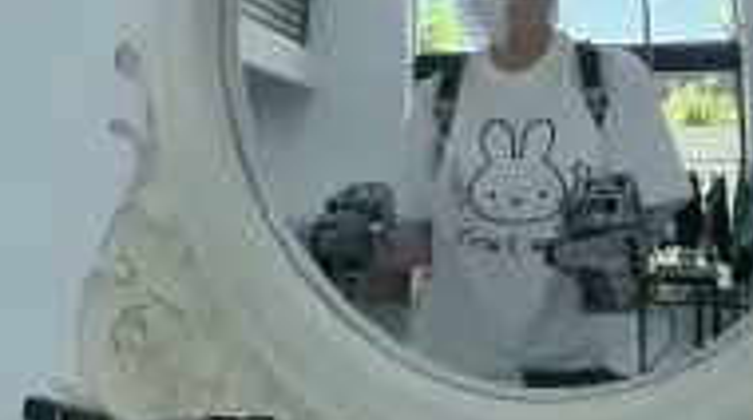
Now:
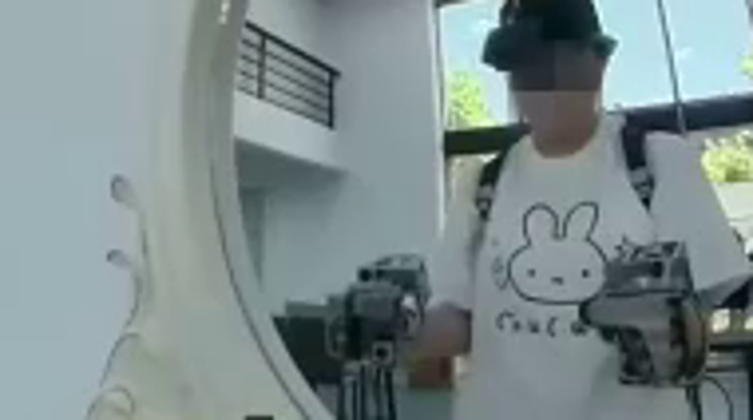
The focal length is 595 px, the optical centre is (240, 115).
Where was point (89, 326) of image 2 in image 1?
[86, 205]
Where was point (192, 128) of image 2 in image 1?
[203, 13]
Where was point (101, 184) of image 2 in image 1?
[101, 62]
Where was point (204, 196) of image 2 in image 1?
[211, 70]
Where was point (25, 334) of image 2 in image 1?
[18, 216]
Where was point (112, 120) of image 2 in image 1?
out of view
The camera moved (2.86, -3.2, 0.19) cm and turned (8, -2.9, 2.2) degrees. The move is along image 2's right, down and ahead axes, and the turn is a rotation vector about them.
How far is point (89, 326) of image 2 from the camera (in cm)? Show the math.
In image 1: (86, 205)
Lens distortion: too large to triangulate
Depth ≈ 50.9 cm
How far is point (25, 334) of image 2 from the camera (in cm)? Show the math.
In image 1: (18, 216)
Lens distortion: too large to triangulate
Depth ≈ 56.6 cm
